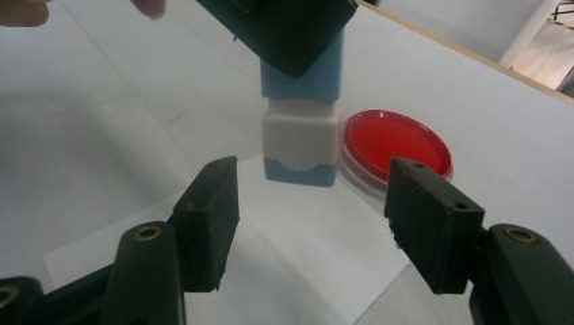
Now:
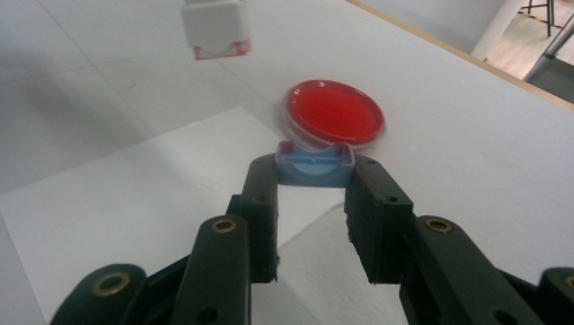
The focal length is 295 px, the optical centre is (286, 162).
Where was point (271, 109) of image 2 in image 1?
hidden
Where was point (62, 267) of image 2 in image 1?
out of view
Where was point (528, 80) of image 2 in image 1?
[562, 90]
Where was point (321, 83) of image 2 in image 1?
[381, 113]
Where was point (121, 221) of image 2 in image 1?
hidden
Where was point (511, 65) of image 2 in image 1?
[537, 74]
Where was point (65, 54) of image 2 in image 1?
[108, 82]
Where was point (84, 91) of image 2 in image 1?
[129, 124]
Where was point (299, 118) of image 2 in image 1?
[361, 157]
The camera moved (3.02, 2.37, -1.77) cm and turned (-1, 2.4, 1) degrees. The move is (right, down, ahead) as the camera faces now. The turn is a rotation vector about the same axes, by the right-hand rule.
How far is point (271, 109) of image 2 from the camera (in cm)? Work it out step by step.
Same point in image 1: hidden, so can't triangulate
Depth ≈ 23.2 cm
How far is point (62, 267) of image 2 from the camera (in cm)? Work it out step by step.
Same point in image 1: out of view, so can't triangulate
Depth ≈ 12.6 cm
